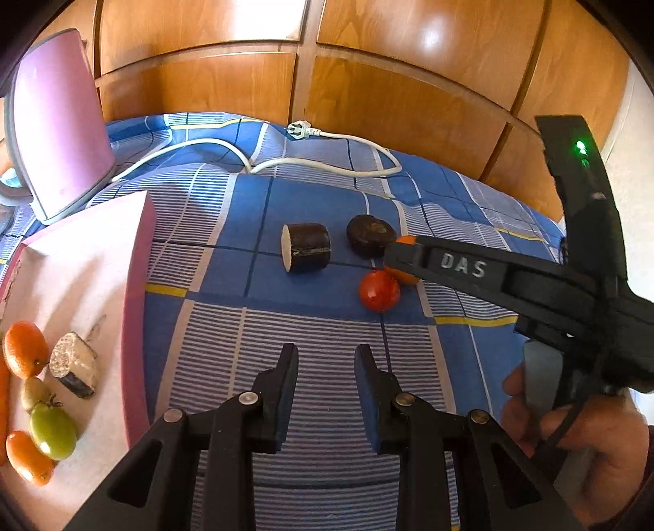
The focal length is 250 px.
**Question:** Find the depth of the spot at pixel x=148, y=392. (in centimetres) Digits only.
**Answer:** 10.4

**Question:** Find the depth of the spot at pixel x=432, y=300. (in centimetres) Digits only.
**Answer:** 18.8

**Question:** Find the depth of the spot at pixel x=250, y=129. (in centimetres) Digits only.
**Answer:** 29.6

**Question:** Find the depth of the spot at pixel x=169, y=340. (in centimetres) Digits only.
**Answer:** 12.6

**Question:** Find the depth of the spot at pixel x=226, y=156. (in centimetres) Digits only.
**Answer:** 27.5

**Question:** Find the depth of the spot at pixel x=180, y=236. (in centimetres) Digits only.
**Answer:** 17.8

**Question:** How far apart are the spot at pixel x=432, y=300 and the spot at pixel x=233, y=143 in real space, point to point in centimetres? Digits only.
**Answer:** 31.9

